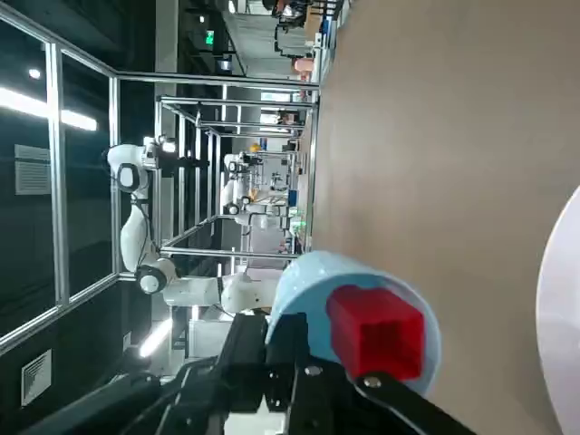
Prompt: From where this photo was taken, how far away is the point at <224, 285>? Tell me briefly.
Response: The camera is separated from the point at <224, 285> by 4.5 feet.

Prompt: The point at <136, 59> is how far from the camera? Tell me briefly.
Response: Looking through the camera, the point at <136, 59> is about 14.6 feet away.

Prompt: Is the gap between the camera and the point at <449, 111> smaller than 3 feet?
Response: yes

